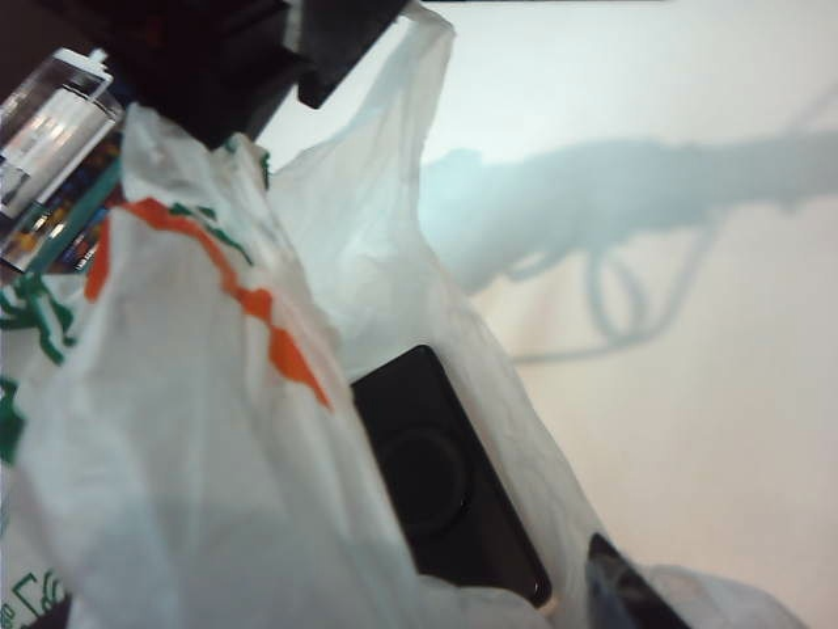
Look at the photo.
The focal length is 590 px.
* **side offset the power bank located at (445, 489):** Right by 1.5 cm
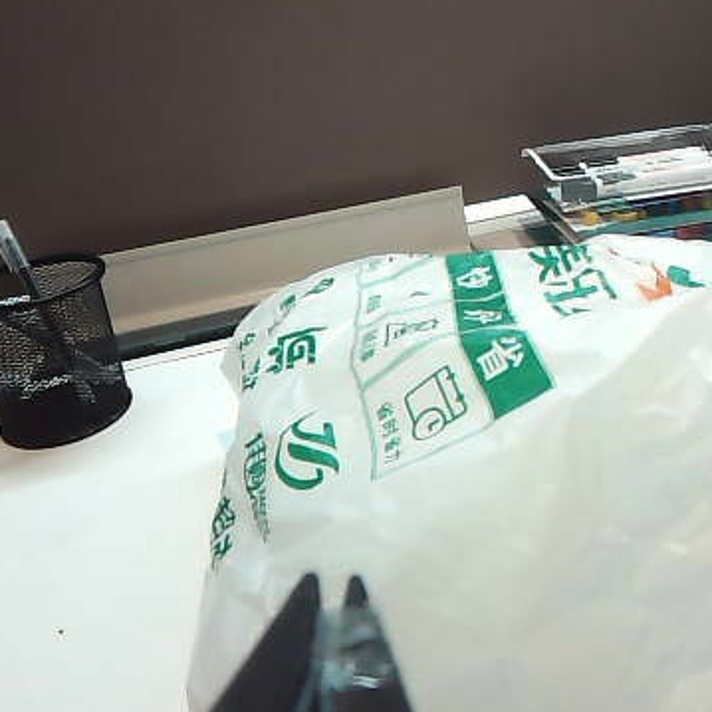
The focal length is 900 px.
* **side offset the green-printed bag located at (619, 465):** Right by 6.9 cm
